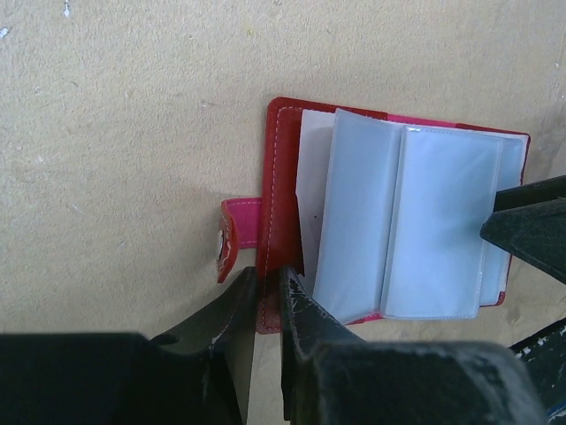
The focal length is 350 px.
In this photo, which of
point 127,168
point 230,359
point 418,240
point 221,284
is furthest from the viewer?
point 418,240

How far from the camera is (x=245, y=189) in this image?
145 mm

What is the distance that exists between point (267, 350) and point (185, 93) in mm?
118

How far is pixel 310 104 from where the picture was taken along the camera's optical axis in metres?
0.15

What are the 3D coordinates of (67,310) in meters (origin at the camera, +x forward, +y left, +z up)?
(0.127, 0.082, -0.035)

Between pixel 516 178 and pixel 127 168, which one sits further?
pixel 516 178

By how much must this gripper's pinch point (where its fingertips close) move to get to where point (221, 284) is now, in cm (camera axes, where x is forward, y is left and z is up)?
(0.0, 2.0, -0.5)

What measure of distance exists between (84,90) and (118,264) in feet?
0.21

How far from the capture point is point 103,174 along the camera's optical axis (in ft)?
0.41

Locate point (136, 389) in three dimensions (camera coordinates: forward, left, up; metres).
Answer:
(0.033, 0.015, -0.017)

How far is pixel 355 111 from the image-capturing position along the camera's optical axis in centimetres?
15.7

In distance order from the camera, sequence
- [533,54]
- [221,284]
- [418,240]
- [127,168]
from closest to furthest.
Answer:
[127,168] → [221,284] → [418,240] → [533,54]

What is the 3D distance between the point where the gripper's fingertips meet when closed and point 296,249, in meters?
0.02

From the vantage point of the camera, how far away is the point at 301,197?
14.8 cm

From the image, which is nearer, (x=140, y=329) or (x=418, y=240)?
(x=140, y=329)

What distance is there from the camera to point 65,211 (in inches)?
4.79

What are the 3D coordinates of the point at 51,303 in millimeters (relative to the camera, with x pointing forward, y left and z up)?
(125, 87, -32)

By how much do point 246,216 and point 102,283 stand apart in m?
0.06

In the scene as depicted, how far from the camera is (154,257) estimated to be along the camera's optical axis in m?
0.14

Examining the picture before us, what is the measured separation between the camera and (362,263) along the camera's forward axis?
0.16 meters

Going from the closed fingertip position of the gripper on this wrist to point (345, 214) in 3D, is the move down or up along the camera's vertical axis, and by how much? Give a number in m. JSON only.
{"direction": "up", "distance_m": 0.025}

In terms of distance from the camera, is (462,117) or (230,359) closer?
(230,359)

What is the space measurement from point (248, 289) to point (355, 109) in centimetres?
9.6

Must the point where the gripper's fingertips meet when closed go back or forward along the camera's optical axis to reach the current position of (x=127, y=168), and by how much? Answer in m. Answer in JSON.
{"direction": "back", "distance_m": 0.021}

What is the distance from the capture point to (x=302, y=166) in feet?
0.48

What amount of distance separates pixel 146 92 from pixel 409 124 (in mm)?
121
